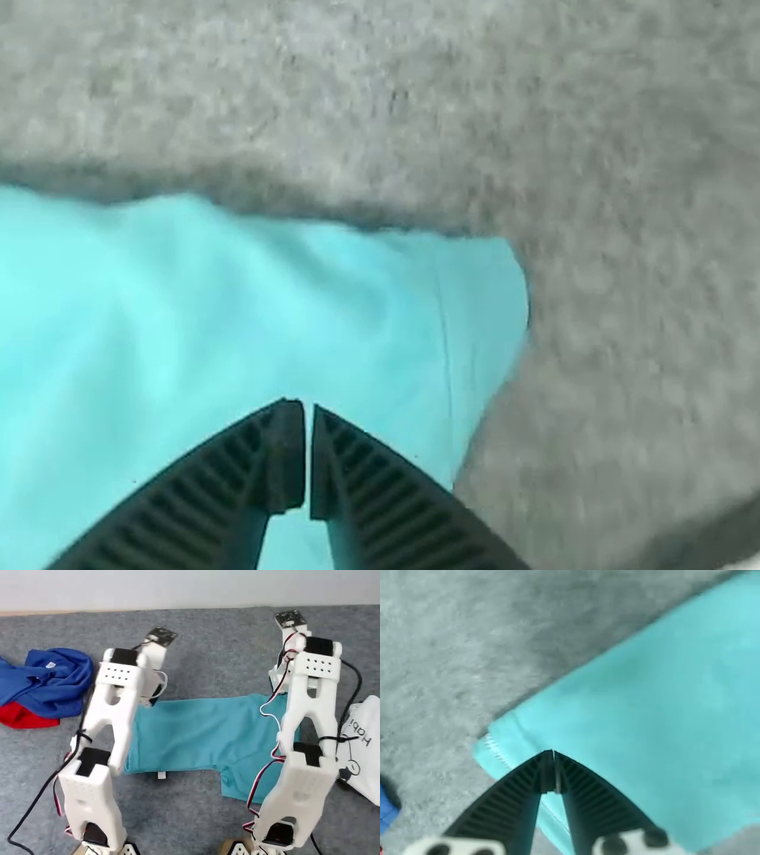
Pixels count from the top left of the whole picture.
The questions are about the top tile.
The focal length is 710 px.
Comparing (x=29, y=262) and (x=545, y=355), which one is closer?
(x=29, y=262)

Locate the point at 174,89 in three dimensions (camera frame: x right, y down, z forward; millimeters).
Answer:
(-51, -48, 176)

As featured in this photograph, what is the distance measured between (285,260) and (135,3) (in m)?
0.07

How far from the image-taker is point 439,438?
0.590 ft

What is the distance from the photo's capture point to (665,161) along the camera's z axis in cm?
19.2

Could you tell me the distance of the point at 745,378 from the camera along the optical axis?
0.21 metres

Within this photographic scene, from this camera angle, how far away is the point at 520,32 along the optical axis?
0.18m

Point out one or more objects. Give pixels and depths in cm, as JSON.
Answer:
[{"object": "shirt", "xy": [70, 323], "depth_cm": 17.2}]

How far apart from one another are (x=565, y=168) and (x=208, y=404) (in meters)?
0.11

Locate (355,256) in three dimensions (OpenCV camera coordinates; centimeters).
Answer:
(-0.6, -0.7, 17.3)

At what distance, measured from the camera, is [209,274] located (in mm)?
170

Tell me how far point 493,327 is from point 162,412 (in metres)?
0.09

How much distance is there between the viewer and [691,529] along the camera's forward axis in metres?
0.21

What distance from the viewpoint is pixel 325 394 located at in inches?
6.92

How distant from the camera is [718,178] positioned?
0.19 m

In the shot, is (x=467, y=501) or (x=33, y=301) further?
(x=467, y=501)

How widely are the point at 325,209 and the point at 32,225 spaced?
0.07m
